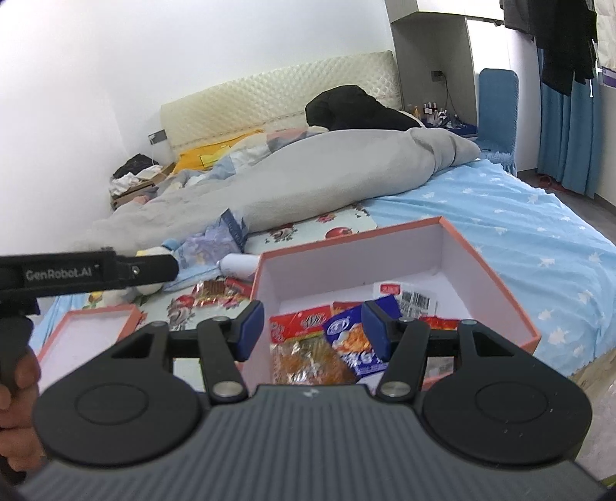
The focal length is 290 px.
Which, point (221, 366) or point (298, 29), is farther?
point (298, 29)

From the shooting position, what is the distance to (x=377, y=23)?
1688 mm

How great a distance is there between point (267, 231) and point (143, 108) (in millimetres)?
1949

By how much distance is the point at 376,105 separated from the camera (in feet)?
3.99

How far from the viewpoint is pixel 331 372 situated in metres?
0.36

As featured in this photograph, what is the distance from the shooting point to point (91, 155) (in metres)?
1.53

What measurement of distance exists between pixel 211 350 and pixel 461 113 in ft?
7.51

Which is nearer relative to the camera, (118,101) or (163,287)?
(163,287)

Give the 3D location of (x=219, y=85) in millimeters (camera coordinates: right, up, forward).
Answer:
(-682, 1118, 1807)

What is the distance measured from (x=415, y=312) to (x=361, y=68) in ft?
6.44

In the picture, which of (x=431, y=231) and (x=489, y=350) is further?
(x=431, y=231)

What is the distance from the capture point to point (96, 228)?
86.3 centimetres

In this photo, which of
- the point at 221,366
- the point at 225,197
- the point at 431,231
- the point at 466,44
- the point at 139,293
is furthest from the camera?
the point at 466,44

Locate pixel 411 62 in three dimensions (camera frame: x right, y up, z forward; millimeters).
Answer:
(763, 1354, 1806)

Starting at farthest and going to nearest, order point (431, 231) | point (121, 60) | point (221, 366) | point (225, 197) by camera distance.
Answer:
1. point (121, 60)
2. point (225, 197)
3. point (431, 231)
4. point (221, 366)

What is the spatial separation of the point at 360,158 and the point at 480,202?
0.41 meters

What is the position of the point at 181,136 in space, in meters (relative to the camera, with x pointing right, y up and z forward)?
(-1.008, 0.784, 1.937)

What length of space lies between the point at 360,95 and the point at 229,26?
1.32 metres

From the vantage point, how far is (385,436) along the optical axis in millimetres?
42

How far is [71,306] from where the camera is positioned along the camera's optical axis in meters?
0.66

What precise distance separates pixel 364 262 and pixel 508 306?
278 mm

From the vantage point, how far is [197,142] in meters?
1.96

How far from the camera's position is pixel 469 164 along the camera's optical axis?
3.108ft
